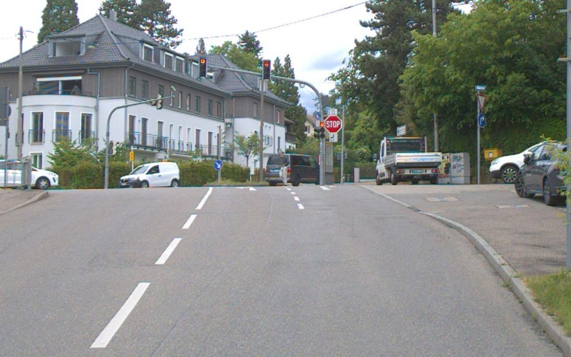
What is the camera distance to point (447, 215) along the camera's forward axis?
18.7m

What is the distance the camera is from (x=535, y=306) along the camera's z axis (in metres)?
8.34

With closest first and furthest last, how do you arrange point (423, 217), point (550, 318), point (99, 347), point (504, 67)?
1. point (99, 347)
2. point (550, 318)
3. point (423, 217)
4. point (504, 67)

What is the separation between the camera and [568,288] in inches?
322

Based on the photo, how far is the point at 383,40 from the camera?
54.1m

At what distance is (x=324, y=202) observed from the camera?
75.6ft

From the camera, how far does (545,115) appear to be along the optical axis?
37.2m

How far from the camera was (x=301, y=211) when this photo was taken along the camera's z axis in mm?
19642

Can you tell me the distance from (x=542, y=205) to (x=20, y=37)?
42.3m

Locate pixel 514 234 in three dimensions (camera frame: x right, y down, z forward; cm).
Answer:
(373, 87, 1429)

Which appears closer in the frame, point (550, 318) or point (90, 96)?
point (550, 318)

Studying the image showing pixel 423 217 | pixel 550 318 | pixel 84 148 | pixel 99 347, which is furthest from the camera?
pixel 84 148

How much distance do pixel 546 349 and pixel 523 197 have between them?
17151mm

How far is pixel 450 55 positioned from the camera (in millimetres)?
39133

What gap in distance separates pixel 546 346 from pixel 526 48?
31439 mm

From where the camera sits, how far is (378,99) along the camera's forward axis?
56.4m

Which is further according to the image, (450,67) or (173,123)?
(173,123)

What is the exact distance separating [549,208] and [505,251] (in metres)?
8.14

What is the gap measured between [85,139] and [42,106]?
163 inches

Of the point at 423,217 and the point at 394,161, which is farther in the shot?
the point at 394,161

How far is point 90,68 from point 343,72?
83.6 feet

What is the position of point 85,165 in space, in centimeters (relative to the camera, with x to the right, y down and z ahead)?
(-1360, -84, 6012)

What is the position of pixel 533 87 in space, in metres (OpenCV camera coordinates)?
(10.56, -3.69, 37.05)
